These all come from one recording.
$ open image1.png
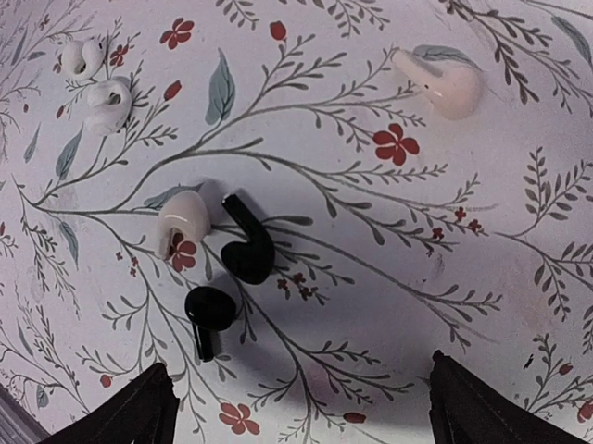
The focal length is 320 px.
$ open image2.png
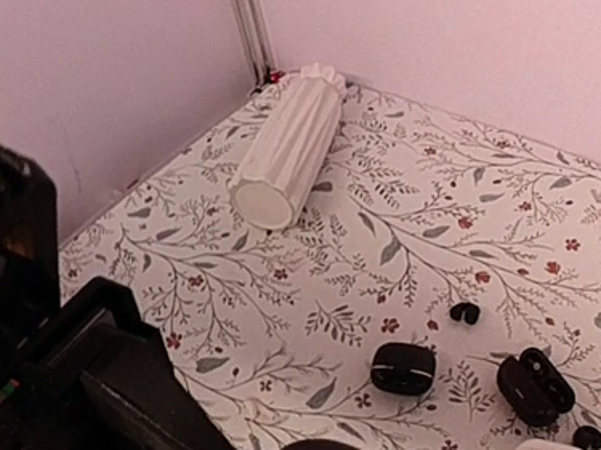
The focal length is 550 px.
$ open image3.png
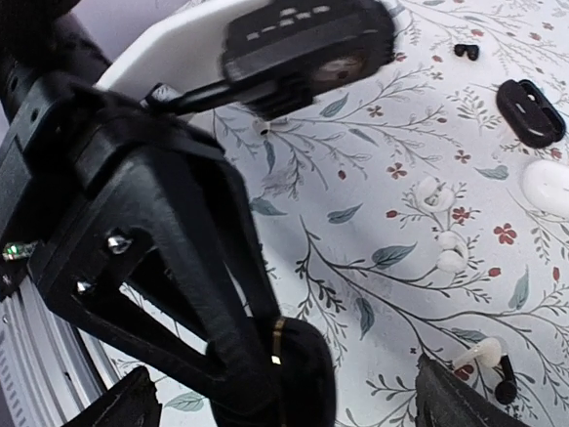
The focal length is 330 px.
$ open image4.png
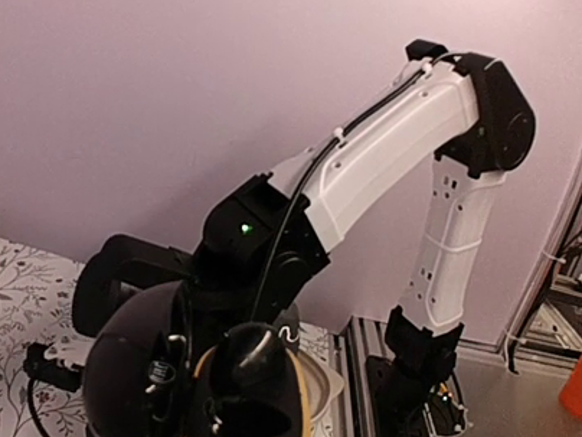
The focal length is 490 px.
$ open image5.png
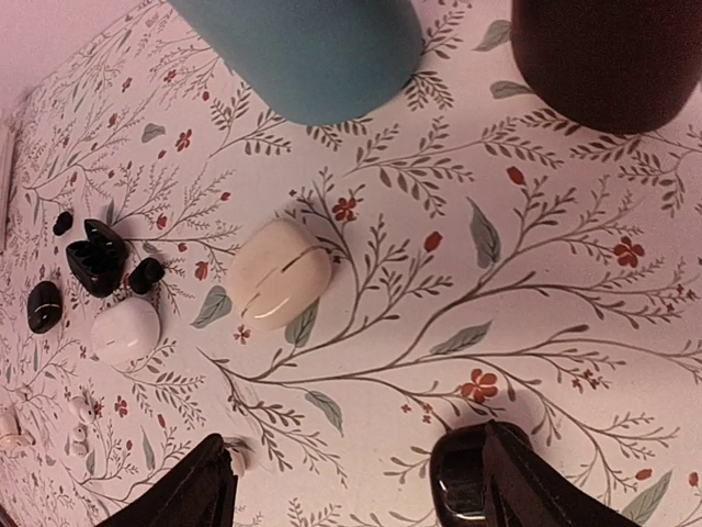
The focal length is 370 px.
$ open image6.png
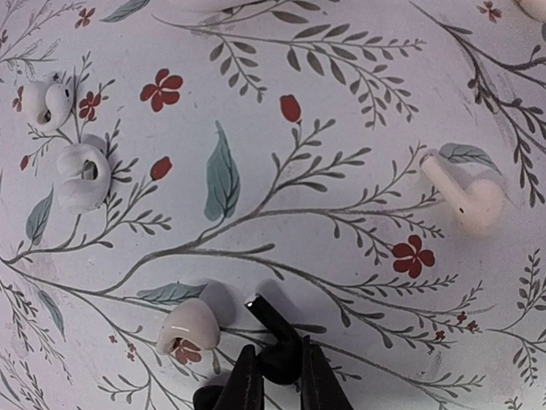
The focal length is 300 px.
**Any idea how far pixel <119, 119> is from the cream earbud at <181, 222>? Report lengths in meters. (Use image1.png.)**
0.059 meters

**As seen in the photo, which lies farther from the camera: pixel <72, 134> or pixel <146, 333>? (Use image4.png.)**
pixel <72, 134>

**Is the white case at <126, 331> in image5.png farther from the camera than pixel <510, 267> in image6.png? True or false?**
true

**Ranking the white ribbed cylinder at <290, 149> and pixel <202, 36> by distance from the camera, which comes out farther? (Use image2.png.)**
pixel <202, 36>

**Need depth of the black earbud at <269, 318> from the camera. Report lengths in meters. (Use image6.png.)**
0.095 meters

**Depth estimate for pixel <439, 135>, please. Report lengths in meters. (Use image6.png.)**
0.088 meters

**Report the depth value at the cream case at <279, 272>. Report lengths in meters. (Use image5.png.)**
0.166 meters

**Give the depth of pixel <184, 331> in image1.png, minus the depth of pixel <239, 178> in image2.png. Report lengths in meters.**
-0.441 meters

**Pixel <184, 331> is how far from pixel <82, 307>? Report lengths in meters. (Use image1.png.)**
0.066 meters

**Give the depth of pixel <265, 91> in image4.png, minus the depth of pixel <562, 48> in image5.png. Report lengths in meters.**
0.569 meters

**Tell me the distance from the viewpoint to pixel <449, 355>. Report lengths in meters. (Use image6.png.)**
0.089 meters

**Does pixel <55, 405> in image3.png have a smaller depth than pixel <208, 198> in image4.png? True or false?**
true

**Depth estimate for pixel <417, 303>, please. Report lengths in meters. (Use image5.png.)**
0.166 meters

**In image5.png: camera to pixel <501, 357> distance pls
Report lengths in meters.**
0.149 meters

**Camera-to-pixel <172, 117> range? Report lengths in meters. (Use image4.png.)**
0.703 meters

